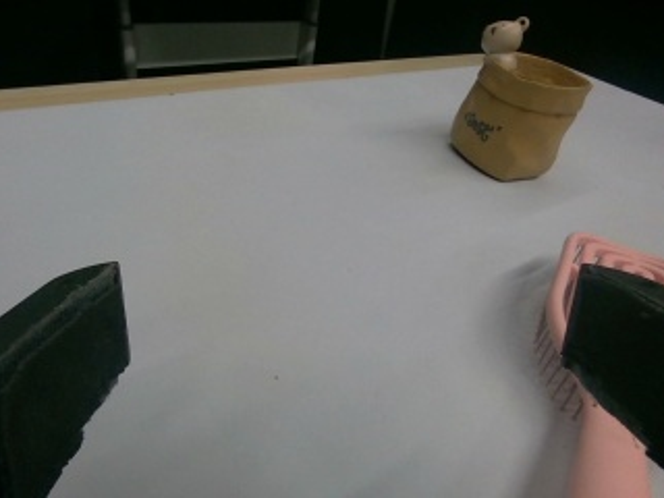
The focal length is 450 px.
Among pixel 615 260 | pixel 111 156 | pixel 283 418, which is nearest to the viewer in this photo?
pixel 283 418

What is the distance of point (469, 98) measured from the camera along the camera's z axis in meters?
0.366

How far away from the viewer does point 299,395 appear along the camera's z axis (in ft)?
0.604

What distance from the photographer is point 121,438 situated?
15.6cm

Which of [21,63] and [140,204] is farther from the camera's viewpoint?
[21,63]

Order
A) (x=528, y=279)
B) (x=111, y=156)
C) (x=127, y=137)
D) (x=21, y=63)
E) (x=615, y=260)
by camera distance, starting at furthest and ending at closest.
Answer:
(x=21, y=63), (x=127, y=137), (x=111, y=156), (x=528, y=279), (x=615, y=260)

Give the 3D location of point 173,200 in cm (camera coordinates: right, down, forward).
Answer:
(-9.7, -3.0, 27.0)

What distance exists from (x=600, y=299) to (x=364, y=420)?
0.392 feet

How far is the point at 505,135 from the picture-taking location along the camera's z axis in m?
0.341

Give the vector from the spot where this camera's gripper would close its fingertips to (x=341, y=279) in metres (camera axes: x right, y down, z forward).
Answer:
(0.002, 0.009, 0.130)

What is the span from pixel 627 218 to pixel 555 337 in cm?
21.3

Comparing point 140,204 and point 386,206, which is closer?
point 140,204

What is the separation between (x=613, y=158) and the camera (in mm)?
441

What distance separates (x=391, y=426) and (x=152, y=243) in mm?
152

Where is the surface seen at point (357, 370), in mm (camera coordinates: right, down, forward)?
(11, 53, 199)

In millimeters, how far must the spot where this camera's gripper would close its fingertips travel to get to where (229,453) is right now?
90

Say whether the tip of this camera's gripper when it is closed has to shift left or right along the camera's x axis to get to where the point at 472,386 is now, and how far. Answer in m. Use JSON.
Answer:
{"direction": "right", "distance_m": 0.059}

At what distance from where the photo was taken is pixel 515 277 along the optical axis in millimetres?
273

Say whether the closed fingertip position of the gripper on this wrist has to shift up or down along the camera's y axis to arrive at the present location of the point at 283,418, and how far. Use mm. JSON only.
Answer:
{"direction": "down", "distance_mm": 58}

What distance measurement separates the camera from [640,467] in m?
0.156

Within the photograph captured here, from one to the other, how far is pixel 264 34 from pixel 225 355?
1882mm

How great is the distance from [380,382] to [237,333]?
0.067 m

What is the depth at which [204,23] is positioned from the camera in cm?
164.2

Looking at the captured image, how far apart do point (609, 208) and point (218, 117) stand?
1.041ft

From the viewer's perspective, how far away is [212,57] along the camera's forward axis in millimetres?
1744

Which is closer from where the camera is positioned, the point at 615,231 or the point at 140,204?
the point at 140,204

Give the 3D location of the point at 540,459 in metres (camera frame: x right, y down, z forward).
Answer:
(0.083, 0.084, 0.183)
